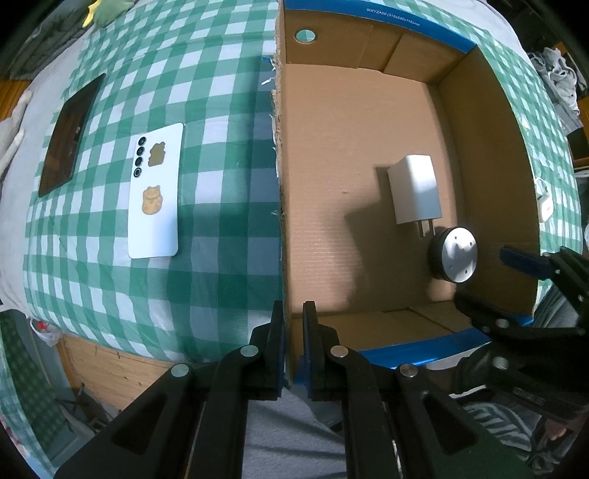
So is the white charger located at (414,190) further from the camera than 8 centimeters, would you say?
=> yes
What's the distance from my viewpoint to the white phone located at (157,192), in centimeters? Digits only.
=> 21.4
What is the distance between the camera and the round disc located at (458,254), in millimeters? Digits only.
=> 186
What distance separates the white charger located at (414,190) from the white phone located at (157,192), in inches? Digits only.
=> 10.2
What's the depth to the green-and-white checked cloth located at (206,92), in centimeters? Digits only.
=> 21.4
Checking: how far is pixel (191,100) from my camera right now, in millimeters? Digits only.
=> 214
